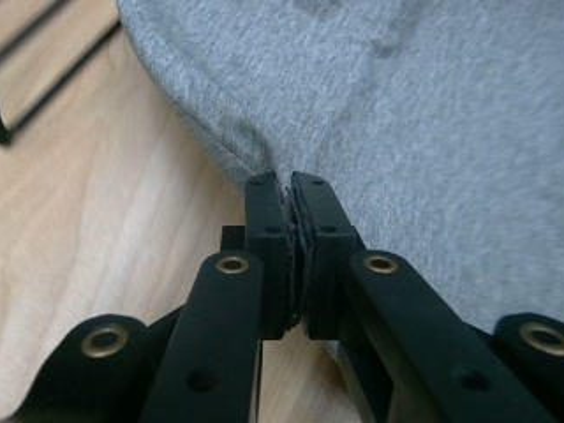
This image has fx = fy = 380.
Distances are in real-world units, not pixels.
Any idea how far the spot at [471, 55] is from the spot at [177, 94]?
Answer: ~14.1 cm
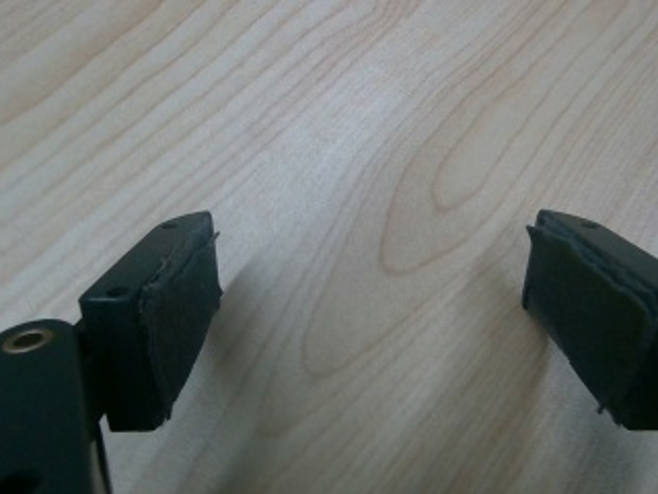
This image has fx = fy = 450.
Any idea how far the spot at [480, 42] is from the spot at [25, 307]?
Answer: ~14.6 cm
